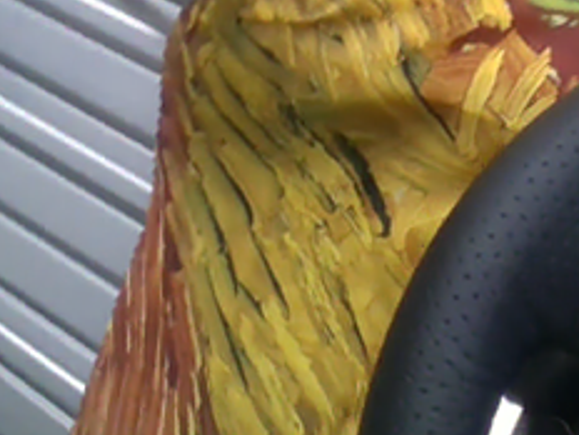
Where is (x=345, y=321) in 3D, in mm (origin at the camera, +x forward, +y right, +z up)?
(551, 27, -50)

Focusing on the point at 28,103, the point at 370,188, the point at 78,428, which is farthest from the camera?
the point at 28,103

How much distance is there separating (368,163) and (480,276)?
32.2 cm

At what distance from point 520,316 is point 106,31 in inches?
19.95

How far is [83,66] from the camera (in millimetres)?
696

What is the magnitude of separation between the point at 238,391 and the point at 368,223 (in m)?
0.113

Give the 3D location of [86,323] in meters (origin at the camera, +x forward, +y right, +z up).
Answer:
(0.673, -0.116, -0.061)

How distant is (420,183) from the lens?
0.525 meters

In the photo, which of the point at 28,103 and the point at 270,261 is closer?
the point at 270,261

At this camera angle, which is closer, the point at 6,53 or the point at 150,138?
the point at 150,138

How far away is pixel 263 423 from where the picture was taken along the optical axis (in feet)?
1.883

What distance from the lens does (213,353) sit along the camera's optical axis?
0.595m

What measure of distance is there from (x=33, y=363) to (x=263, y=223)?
194mm

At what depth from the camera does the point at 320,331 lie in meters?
0.559

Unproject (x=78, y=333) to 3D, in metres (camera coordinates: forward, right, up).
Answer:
(0.675, -0.120, -0.067)

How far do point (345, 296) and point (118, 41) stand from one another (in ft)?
0.753

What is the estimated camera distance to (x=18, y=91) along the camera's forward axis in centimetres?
72.7

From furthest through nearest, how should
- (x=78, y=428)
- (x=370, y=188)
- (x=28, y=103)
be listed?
(x=28, y=103), (x=78, y=428), (x=370, y=188)

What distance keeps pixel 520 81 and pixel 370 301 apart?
0.133 metres

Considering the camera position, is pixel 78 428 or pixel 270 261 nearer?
pixel 270 261

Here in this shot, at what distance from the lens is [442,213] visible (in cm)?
52.0

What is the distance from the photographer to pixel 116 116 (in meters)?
0.678

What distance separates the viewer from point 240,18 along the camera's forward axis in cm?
57.0
